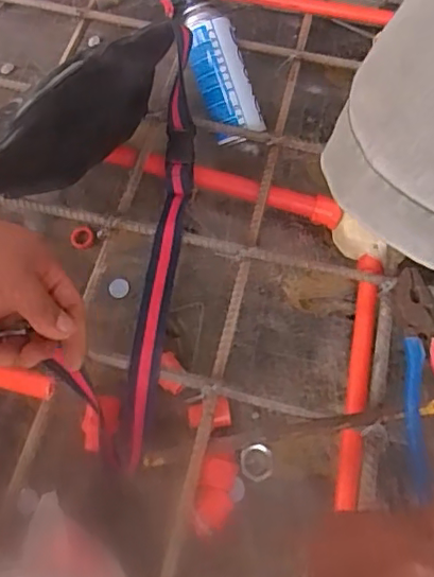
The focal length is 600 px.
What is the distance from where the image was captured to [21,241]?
44.6cm

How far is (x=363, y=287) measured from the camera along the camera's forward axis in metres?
0.665

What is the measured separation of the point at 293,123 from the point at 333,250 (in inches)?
7.76

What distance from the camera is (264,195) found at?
700 millimetres

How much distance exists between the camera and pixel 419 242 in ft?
0.849

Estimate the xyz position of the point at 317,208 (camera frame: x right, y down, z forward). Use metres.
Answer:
(0.121, -0.098, 0.717)

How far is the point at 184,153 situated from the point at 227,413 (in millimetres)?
279

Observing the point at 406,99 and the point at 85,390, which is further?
the point at 85,390

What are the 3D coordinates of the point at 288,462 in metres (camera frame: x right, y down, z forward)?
(0.072, 0.167, 0.662)

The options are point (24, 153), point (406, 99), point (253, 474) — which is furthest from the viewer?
point (253, 474)

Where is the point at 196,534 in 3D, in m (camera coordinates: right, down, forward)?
(-0.019, 0.221, 0.635)

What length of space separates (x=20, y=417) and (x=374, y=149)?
539 millimetres

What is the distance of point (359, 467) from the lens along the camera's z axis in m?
0.611

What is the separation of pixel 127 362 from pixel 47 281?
0.177 m

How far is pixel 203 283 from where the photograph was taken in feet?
2.362

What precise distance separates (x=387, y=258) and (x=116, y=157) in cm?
35.2

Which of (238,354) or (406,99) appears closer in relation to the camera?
(406,99)

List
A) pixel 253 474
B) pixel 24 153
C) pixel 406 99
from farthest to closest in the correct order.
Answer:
pixel 253 474 > pixel 24 153 > pixel 406 99

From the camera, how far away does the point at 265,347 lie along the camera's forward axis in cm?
70.3

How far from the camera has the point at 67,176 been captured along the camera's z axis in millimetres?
656

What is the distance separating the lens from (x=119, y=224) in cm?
67.0

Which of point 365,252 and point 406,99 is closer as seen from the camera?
point 406,99

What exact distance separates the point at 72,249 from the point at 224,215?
0.191 meters
